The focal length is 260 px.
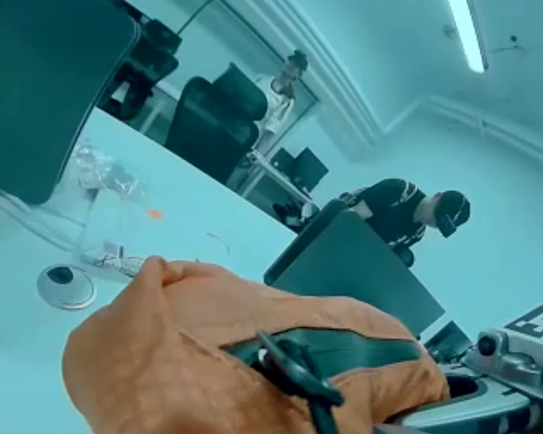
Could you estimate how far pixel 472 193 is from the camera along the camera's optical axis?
2124 mm

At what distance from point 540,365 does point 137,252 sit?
1.561 feet

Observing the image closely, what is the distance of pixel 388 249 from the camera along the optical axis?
52.6 cm

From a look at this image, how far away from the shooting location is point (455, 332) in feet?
3.584

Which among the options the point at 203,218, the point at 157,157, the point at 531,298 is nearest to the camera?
the point at 203,218

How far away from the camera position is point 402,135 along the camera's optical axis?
122.35 inches

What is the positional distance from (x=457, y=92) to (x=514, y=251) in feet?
6.849

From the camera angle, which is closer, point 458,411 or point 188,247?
point 458,411

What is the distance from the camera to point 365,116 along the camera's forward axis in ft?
10.367

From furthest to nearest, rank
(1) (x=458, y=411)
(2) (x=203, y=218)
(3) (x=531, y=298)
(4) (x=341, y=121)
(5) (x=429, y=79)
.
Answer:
(4) (x=341, y=121), (5) (x=429, y=79), (3) (x=531, y=298), (2) (x=203, y=218), (1) (x=458, y=411)

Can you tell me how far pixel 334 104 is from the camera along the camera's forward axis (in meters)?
3.290

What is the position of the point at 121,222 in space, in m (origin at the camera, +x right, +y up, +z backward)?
(-0.235, 0.002, -0.408)

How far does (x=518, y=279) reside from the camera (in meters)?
1.462

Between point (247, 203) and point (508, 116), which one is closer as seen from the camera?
point (247, 203)

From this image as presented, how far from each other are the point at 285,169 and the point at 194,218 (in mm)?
2948

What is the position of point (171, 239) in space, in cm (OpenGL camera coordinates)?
(-17.7, -3.3, -46.6)

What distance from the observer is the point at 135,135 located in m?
0.819

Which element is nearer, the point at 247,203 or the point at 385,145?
the point at 247,203

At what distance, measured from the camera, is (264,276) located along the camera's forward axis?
0.535 m

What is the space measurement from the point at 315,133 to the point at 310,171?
1.666ft

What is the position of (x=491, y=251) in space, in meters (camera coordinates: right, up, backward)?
(1.898, -0.179, -1.742)

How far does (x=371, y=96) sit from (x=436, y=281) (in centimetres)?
232.0

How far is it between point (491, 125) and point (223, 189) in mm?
2881
